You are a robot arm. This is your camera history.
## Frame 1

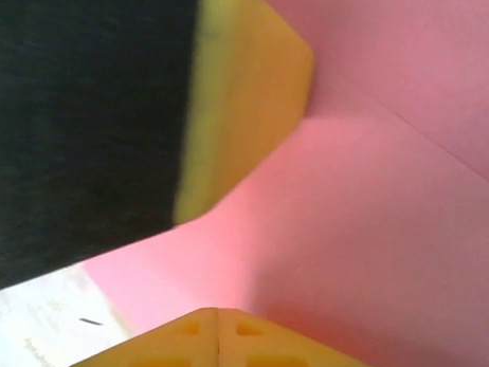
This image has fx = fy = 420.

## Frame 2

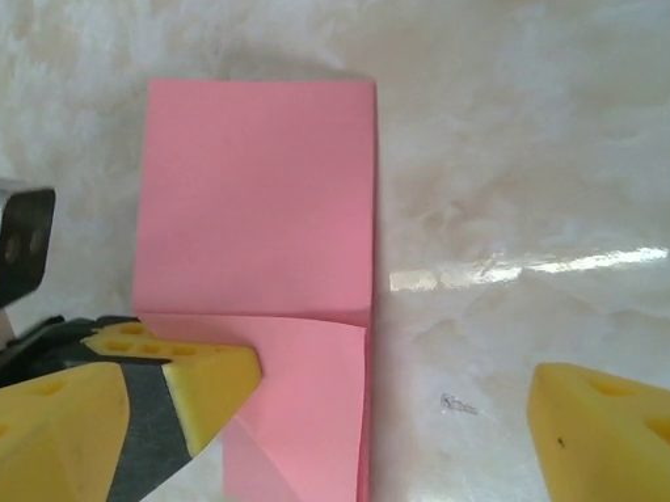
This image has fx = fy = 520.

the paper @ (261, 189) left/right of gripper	left
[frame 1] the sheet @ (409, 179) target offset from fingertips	right by 35mm, up by 38mm and forward by 1mm
